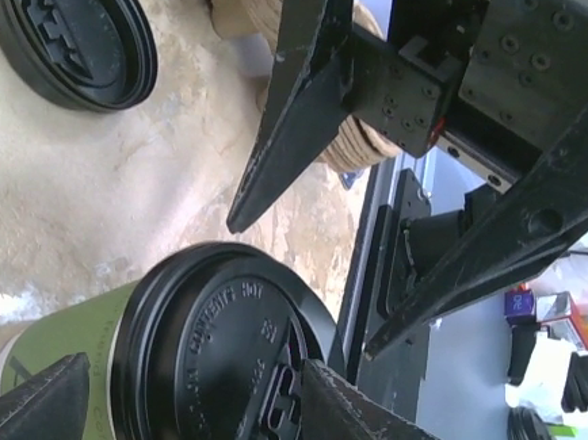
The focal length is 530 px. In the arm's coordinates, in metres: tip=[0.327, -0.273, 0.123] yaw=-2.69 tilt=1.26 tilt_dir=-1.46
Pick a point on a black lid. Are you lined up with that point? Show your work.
Black lid: at (69, 20)
Going straight down, the gripper lands at: (192, 368)
Offset right in the image ≈ 0.004 m
Offset up in the image ≈ 0.182 m
Image right, in the arm's axes = (cos(yaw), sin(yaw)) = (cos(-2.69), sin(-2.69)) = (-0.900, -0.436)
Image up, in the arm's axes = (-sin(yaw), cos(yaw)) = (0.436, -0.900)
Move = offset right * image right + offset up * image up = 0.004 * (-0.900, -0.436) + 0.182 * (0.436, -0.900) = (0.076, -0.166) m
Goal = tip + move = (0.327, -0.273) + (0.076, -0.166) = (0.403, -0.439) m
Length of the move = sqrt(0.076^2 + (-0.166)^2) = 0.183 m
Lined up (within 0.02 m)? 0.183 >= 0.02, so no
